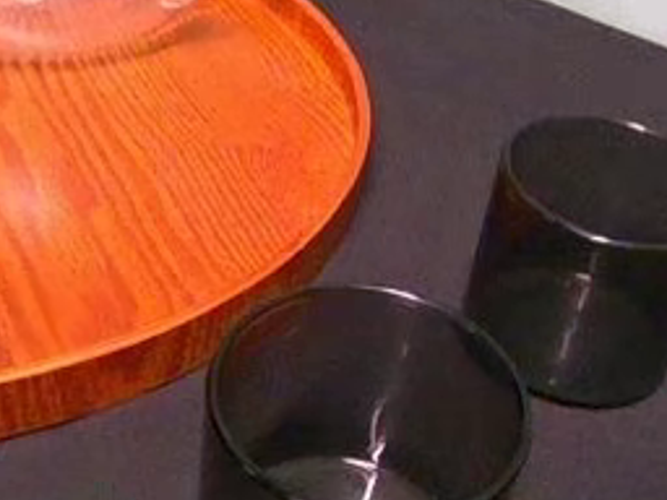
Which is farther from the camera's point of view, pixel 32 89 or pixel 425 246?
pixel 32 89

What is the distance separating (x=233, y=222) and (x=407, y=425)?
0.109 meters

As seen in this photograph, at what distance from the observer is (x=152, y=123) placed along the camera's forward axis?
0.371m

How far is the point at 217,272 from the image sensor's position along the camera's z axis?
31.0 centimetres

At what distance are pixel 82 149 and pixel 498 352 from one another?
7.44 inches

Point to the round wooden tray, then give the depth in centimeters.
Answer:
[29,259], 30.5 centimeters

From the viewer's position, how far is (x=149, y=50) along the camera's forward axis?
41.4 centimetres

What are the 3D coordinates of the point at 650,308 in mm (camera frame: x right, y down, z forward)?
(81, 15, 263)

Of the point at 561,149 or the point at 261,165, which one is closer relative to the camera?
the point at 561,149

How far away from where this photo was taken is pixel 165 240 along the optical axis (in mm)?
319

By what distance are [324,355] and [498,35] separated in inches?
10.95

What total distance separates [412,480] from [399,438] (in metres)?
0.012

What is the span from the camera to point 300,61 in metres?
0.422

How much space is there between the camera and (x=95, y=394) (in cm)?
26.2

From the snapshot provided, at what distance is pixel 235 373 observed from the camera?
0.218 metres

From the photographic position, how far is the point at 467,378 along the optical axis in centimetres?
23.0

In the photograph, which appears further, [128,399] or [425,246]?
[425,246]

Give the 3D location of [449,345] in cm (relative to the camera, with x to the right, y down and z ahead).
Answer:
(2.6, 2.1, 23.0)
